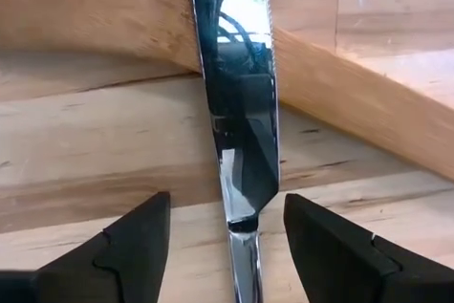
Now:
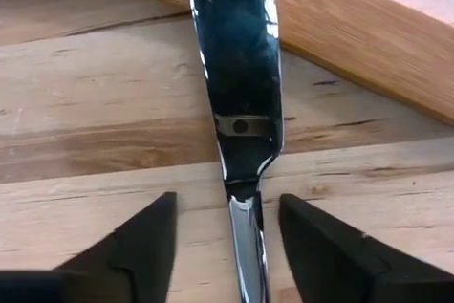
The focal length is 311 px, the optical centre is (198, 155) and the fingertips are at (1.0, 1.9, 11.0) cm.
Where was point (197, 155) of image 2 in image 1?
[199, 197]
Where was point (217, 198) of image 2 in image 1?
[217, 234]
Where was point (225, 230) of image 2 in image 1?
[224, 262]
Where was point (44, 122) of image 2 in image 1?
[50, 172]
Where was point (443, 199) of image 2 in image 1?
[404, 222]
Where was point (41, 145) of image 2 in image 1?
[45, 194]
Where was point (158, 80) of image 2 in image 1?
[164, 131]
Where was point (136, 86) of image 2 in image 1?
[143, 137]
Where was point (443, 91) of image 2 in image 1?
[405, 139]
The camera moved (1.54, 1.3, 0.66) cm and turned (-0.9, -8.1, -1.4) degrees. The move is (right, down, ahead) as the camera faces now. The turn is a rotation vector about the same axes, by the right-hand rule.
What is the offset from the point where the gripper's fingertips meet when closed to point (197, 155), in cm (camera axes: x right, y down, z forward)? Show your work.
In image 1: (199, 197)
Lens distortion: small
Without the rotation = (199, 197) rotated by (0.9, 8.1, 1.4) degrees = (242, 193)
Disparity in x = 242 − 197 = 45 px
Pixels from centre = 242 − 198 = 44 px
Depth = (focal length × move right − pixels from centre × move ahead) / disparity = (311 × 1.54 − 44 × 0.66) / 45 = (478.94 − 29.04) / 45 = 449.9 / 45 = 10.0 cm
Right of the camera = (x − centre x) × depth / focal length = (197 − 198) × 10.0 / 311 = 0.0 cm
Down from the camera = (y − centre y) × depth / focal length = (155 − 155) × 10.0 / 311 = 0.0 cm
Offset = (right, down, depth) − fingertips = (0.0, 0.0, 10.0) − (1.0, 1.9, 11.0) = (-1.0, -1.9, -1.0) cm
Would the fingertips close on that exact spot? no
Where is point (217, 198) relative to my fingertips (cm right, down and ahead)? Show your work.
In image 1: (217, 234)
Lens distortion: small
Without the rotation = (217, 234) rotated by (0.9, 8.1, 1.4) degrees = (260, 231)
Disparity in x = 260 − 217 = 43 px
Pixels from centre = 260 − 198 = 62 px
Depth = (focal length × move right − pixels from centre × move ahead) / disparity = (311 × 1.54 − 62 × 0.66) / 43 = (478.94 − 40.92) / 43 = 438.02 / 43 = 10.2 cm
Right of the camera = (x − centre x) × depth / focal length = (217 − 198) × 10.2 / 311 = 0.6 cm
Down from the camera = (y − centre y) × depth / focal length = (198 − 155) × 10.2 / 311 = 1.4 cm
Offset = (right, down, depth) − fingertips = (0.6, 1.4, 10.2) − (1.0, 1.9, 11.0) = (-0.4, -0.5, -0.8) cm
Would the fingertips close on that exact spot? yes
